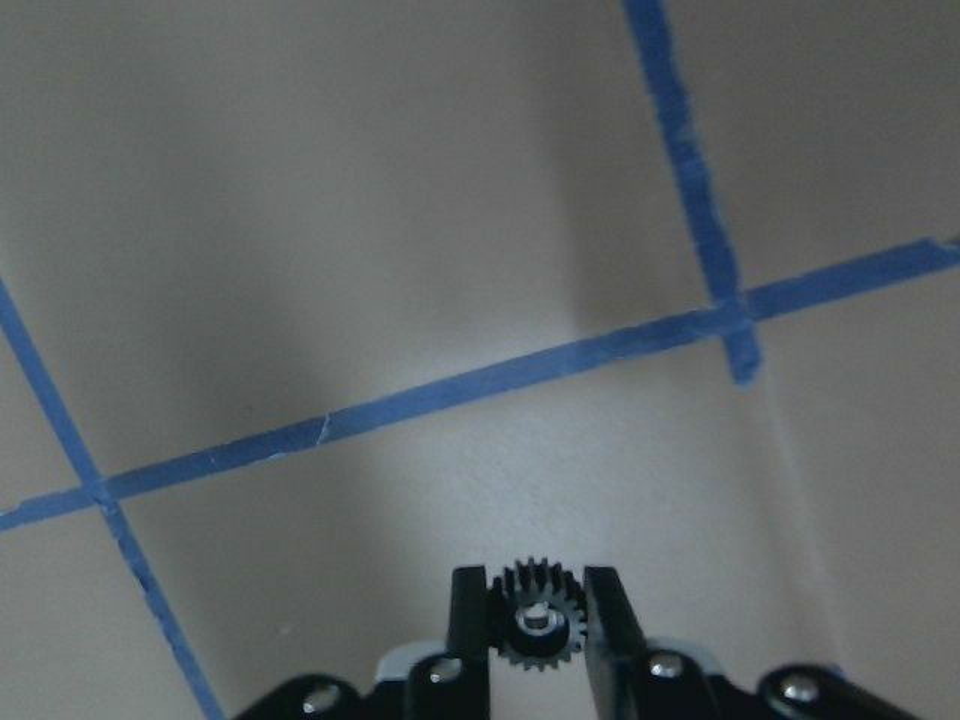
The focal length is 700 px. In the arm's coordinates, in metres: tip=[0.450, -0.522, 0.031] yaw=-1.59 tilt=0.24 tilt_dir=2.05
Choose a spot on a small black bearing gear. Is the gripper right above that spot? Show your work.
Small black bearing gear: pixel (537, 608)
Spot straight below the gripper: (534, 611)
Gap right in the image ~ 0.003 m
Gap up in the image ~ 0.011 m
Image right, in the arm's axes = (cos(yaw), sin(yaw)) = (cos(-1.59), sin(-1.59)) = (-0.019, -1.000)
Image up, in the arm's axes = (-sin(yaw), cos(yaw)) = (1.000, -0.019)
Move = gap right * image right + gap up * image up = 0.003 * (-0.019, -1.000) + 0.011 * (1.000, -0.019) = (0.011, -0.003) m
Target = tip + move = (0.450, -0.522) + (0.011, -0.003) = (0.461, -0.525) m
Length of the move = sqrt(0.011**2 + (-0.003)**2) = 0.011 m
Lined up (within 0.02 m)? 0.011 < 0.02, so yes
